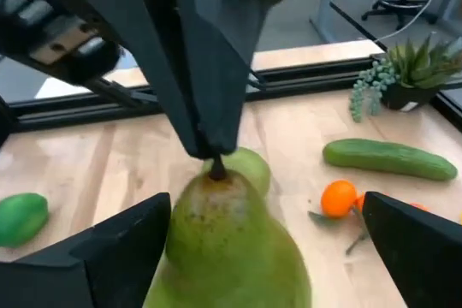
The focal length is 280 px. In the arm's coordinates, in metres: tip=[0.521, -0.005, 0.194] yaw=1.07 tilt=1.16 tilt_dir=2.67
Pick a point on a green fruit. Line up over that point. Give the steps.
Green fruit: at (17, 217)
Going straight down, the gripper lands: below the image
Gap right in the image ≈ -0.273 m
Gap up in the image ≈ 0.105 m
Image right, in the arm's axes = (cos(yaw), sin(yaw)) = (cos(1.07), sin(1.07)) = (0.480, 0.877)
Image up, in the arm's axes = (-sin(yaw), cos(yaw)) = (-0.877, 0.480)
Move = gap right × image right + gap up × image up = -0.273 × (0.480, 0.877) + 0.105 × (-0.877, 0.480) = (-0.223, -0.189) m
New position = tip + move = (0.521, -0.005) + (-0.223, -0.189) = (0.298, -0.194) m
Length of the move = √((-0.223)² + (-0.189)²) = 0.292 m
Lined up before the move (within 0.02 m)? 0.292 ≥ 0.02, so no
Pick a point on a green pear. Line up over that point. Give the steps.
Green pear: at (245, 162)
Going straight down, the gripper lands: below the image
Gap right in the image ≈ -0.015 m
Gap up in the image ≈ 0.149 m
Image right, in the arm's axes = (cos(yaw), sin(yaw)) = (cos(1.07), sin(1.07)) = (0.480, 0.877)
Image up, in the arm's axes = (-sin(yaw), cos(yaw)) = (-0.877, 0.480)
Move = gap right × image right + gap up × image up = -0.015 × (0.480, 0.877) + 0.149 × (-0.877, 0.480) = (-0.138, 0.058) m
New position = tip + move = (0.521, -0.005) + (-0.138, 0.058) = (0.383, 0.053) m
Length of the move = √((-0.138)² + 0.058²) = 0.150 m
Lined up before the move (within 0.02 m)? 0.150 ≥ 0.02, so no
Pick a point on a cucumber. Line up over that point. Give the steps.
Cucumber: at (367, 154)
Going straight down, the gripper lands: below the image
Gap right in the image ≈ 0.140 m
Gap up in the image ≈ 0.190 m
Image right, in the arm's axes = (cos(yaw), sin(yaw)) = (cos(1.07), sin(1.07)) = (0.480, 0.877)
Image up, in the arm's axes = (-sin(yaw), cos(yaw)) = (-0.877, 0.480)
Move = gap right × image right + gap up × image up = 0.140 × (0.480, 0.877) + 0.190 × (-0.877, 0.480) = (-0.099, 0.214) m
New position = tip + move = (0.521, -0.005) + (-0.099, 0.214) = (0.422, 0.209) m
Length of the move = √((-0.099)² + 0.214²) = 0.236 m
Lined up before the move (within 0.02 m)? 0.236 ≥ 0.02, so no
